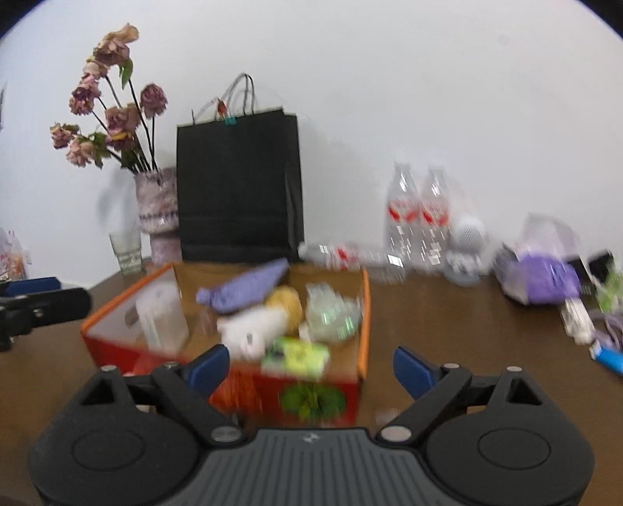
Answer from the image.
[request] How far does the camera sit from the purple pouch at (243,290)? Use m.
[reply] 0.400 metres.
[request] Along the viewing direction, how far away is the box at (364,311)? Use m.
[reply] 0.307 metres.
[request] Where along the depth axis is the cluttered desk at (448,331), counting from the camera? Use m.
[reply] 0.386 metres.
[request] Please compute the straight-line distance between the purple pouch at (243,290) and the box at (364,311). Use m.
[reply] 0.180 metres.
